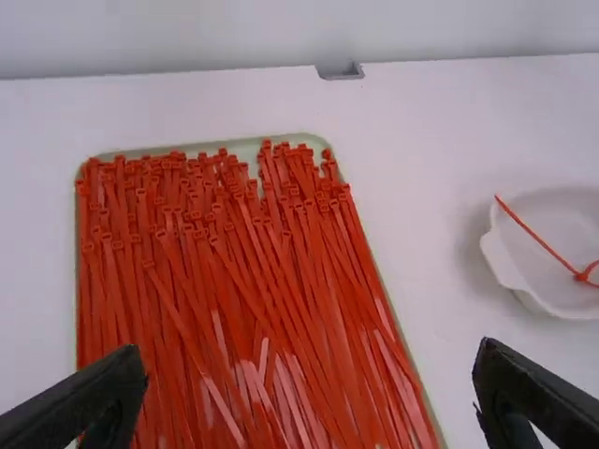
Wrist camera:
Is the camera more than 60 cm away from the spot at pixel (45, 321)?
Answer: no
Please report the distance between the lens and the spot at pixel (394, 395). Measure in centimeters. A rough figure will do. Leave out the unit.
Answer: 30
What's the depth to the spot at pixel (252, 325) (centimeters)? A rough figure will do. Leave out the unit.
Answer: 30
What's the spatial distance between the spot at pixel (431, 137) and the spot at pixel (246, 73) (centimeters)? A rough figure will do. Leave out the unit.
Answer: 25
